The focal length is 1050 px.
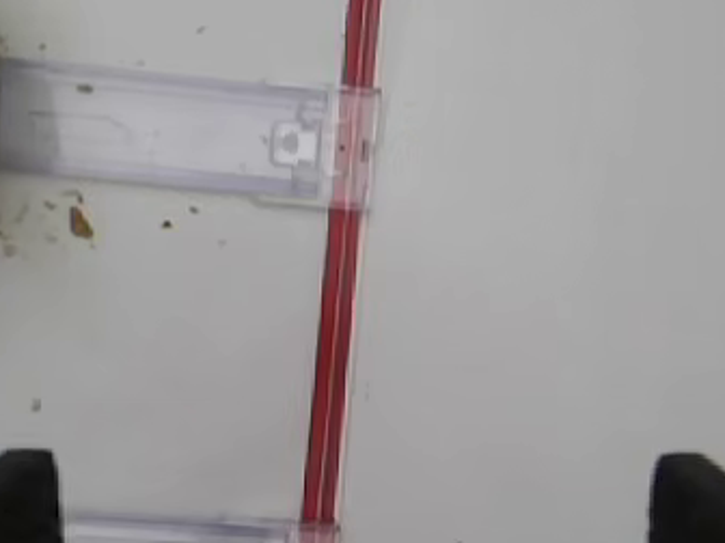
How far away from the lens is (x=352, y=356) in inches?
12.89

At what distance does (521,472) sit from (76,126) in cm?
17.4

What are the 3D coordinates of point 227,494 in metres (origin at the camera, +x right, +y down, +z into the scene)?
(-0.041, 0.068, 0.325)

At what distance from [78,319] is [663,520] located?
0.781 ft

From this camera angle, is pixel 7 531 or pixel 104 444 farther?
pixel 104 444

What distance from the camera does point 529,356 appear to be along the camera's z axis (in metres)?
0.332

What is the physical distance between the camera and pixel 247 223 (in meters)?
0.324

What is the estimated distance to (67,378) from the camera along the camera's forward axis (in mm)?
320

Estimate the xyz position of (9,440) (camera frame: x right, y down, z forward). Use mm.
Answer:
(-106, 51, 319)

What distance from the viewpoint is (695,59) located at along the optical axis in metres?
0.334

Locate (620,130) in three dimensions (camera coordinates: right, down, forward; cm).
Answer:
(8.2, -4.5, 33.3)

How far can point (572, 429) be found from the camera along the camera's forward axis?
334mm

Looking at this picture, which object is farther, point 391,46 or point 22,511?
point 391,46

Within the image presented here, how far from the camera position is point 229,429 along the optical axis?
1.064 feet

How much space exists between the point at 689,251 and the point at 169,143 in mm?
167

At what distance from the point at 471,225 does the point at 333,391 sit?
0.221 feet

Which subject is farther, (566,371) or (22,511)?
(566,371)

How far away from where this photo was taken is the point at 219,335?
0.324m

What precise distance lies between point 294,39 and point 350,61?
0.061 ft

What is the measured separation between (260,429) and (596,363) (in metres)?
0.108

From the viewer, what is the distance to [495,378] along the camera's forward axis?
0.331m
